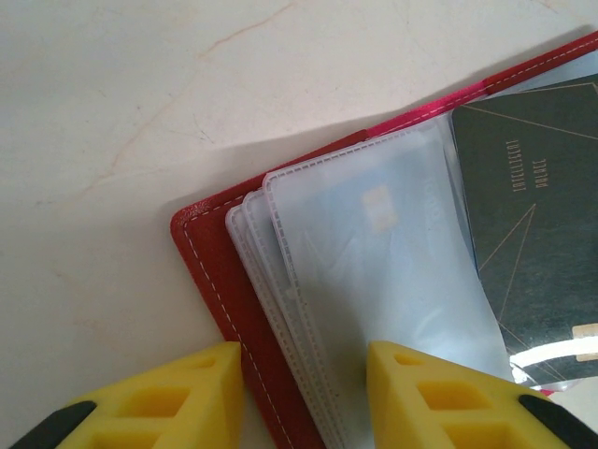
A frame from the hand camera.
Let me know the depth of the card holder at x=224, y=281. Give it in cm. 9.2 cm
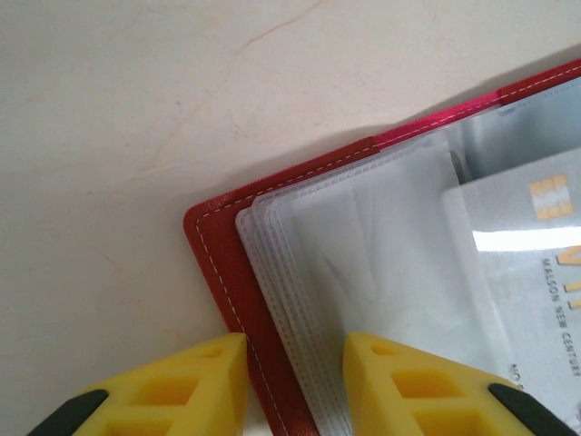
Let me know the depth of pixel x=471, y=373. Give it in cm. 6.7 cm
